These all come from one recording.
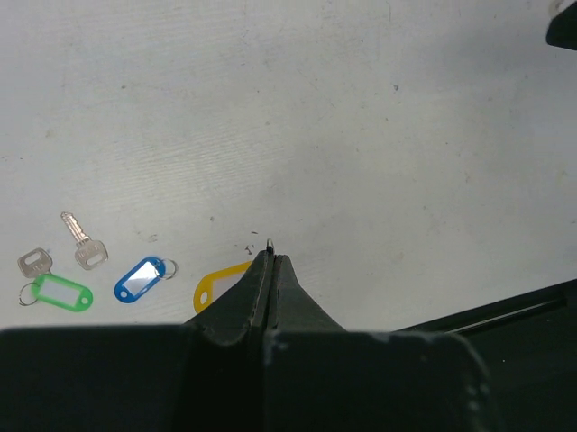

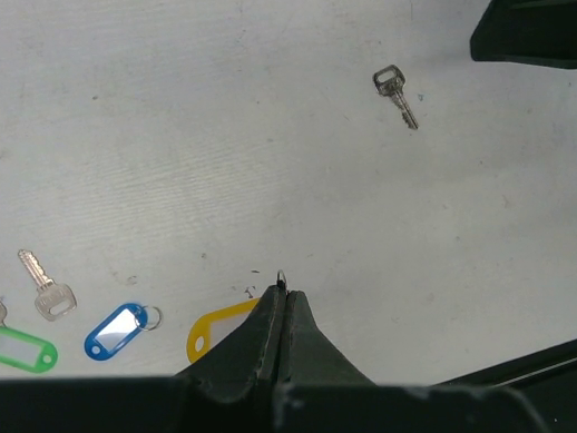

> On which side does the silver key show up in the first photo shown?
left
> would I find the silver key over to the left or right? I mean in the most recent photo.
right
